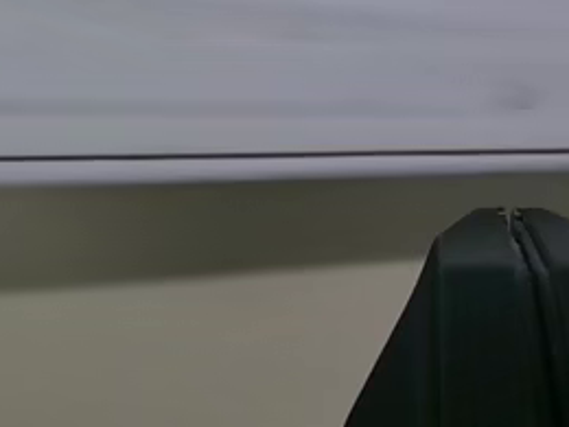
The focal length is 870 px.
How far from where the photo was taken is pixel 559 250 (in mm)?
75

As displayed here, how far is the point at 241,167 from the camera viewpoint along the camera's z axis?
0.095 metres

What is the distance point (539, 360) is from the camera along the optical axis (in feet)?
0.215

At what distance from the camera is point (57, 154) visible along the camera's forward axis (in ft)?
0.305

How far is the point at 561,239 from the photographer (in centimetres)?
7.8

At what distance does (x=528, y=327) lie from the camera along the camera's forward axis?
0.068 meters

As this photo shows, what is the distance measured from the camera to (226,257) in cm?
9.6

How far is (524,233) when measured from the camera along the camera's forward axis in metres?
0.082
